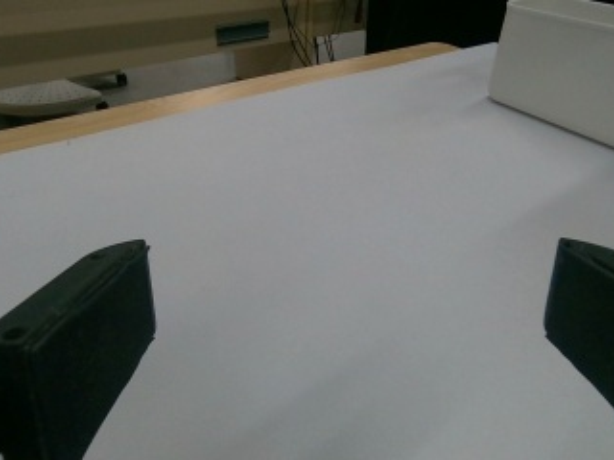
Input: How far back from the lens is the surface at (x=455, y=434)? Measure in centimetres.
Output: 17.0 cm.
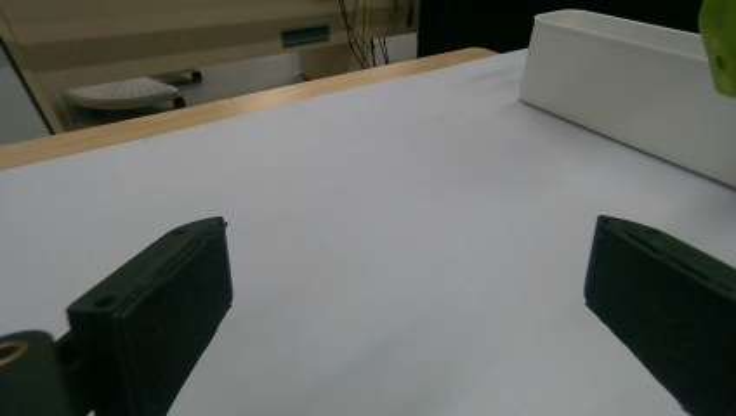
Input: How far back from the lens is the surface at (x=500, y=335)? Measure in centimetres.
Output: 20.8 cm.
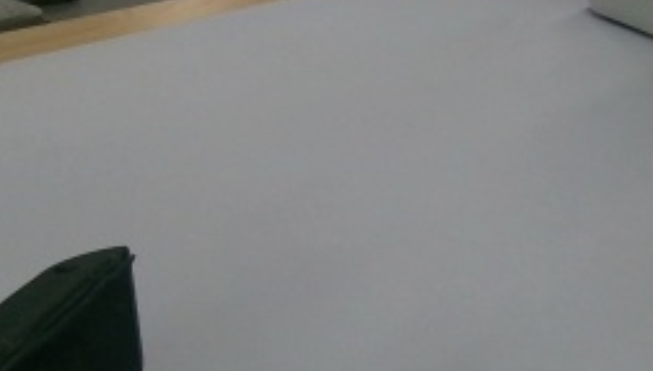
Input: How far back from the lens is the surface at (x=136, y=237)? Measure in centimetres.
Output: 23.0 cm.
